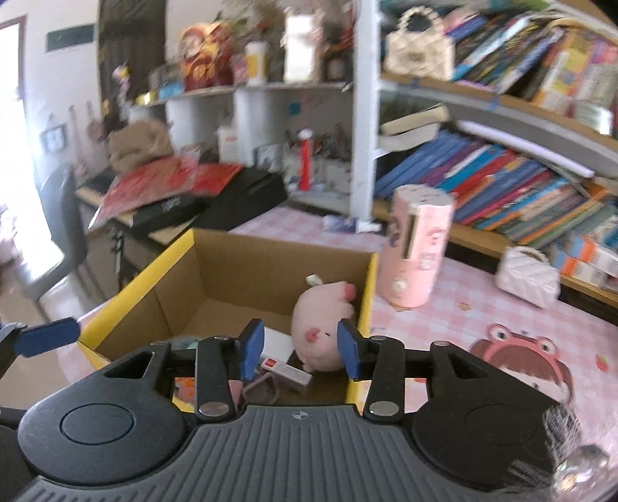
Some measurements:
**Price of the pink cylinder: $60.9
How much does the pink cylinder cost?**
The pink cylinder costs $60.9.

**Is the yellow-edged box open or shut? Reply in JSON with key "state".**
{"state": "open"}

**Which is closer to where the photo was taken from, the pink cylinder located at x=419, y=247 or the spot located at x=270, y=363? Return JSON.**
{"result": "spot located at x=270, y=363"}

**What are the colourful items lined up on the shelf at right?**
They are books.

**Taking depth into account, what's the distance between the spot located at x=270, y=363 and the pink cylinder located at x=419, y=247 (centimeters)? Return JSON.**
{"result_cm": 22.9}

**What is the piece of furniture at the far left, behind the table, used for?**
sitting on

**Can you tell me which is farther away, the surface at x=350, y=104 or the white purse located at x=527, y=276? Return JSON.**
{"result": "surface at x=350, y=104"}

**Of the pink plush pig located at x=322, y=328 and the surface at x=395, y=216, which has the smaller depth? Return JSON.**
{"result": "pink plush pig located at x=322, y=328"}

